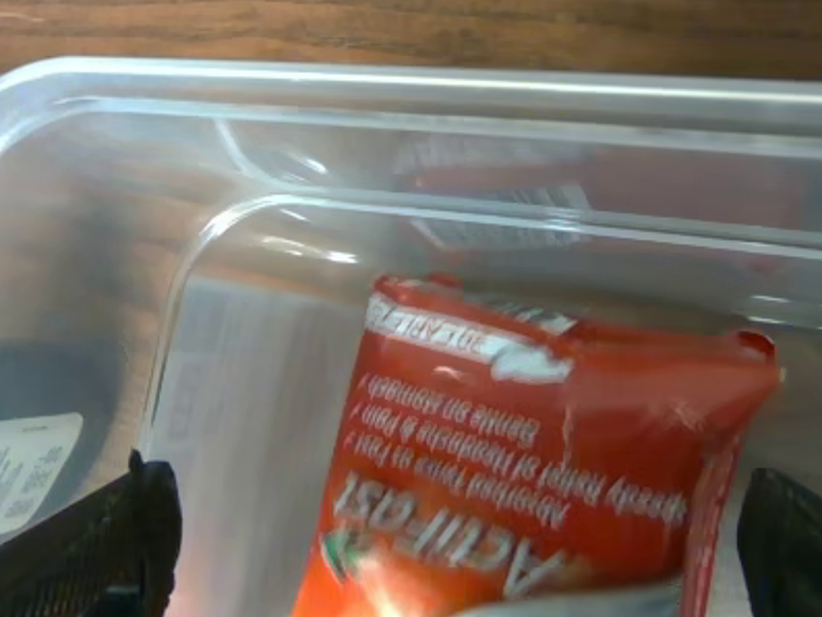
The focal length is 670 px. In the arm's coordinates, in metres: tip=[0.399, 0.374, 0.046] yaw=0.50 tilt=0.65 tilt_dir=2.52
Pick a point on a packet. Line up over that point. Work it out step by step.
Packet: pixel (543, 423)
Going straight down, the gripper lands at: (461, 517)
Gap right in the image ≈ 0.012 m
Gap up in the image ≈ 0.014 m
Image right, in the arm's axes = (cos(yaw), sin(yaw)) = (cos(0.50), sin(0.50)) = (0.878, 0.479)
Image up, in the arm's axes = (-sin(yaw), cos(yaw)) = (-0.479, 0.878)
Move = gap right × image right + gap up × image up = 0.012 × (0.878, 0.479) + 0.014 × (-0.479, 0.878) = (0.004, 0.018) m
Goal = tip + move = (0.399, 0.374) + (0.004, 0.018) = (0.403, 0.392) m
Length of the move = √(0.004² + 0.018²) = 0.018 m
Lined up before the move (within 0.02 m)? 0.018 < 0.02, so yes
